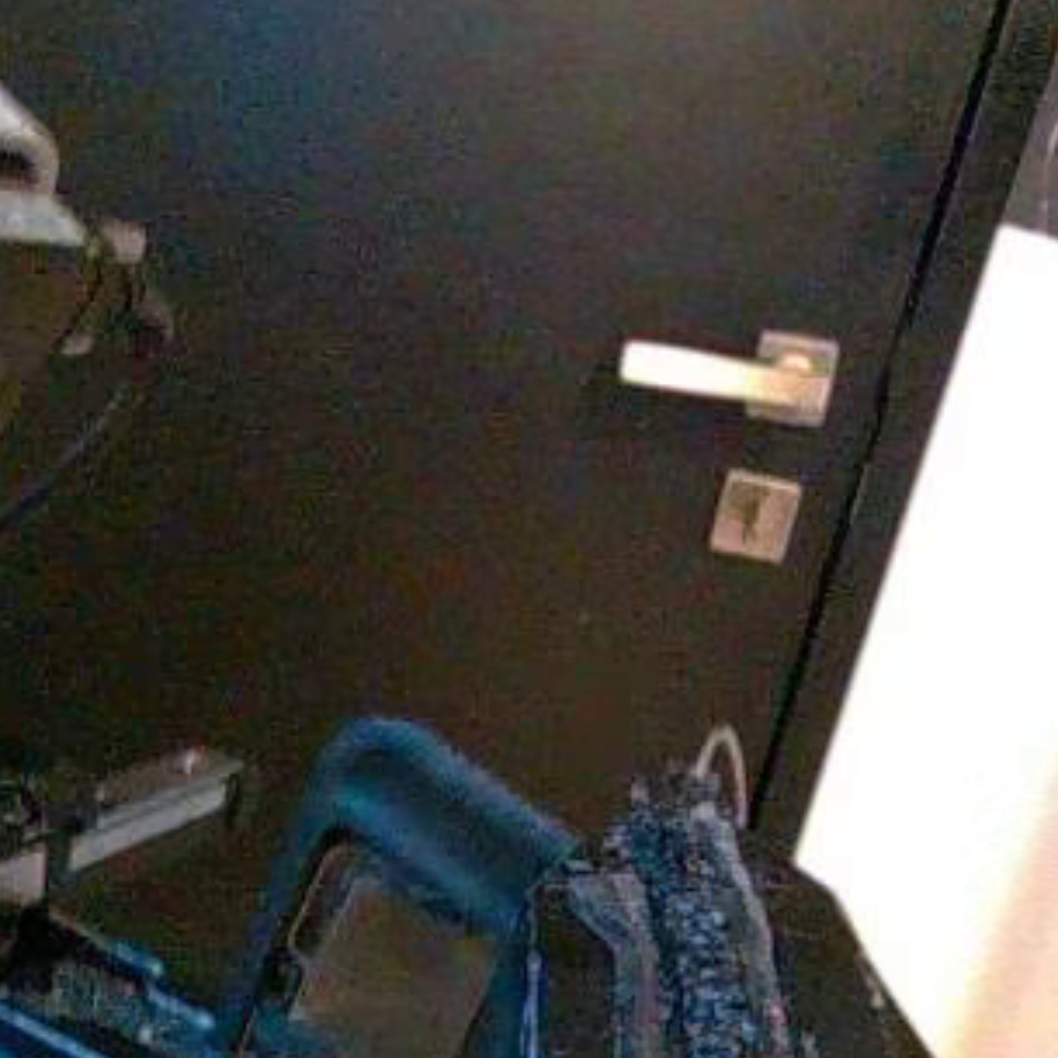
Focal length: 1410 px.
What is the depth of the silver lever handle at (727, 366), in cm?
86.1
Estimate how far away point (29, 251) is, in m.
0.155
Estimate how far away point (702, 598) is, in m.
0.893
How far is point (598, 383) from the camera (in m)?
0.853
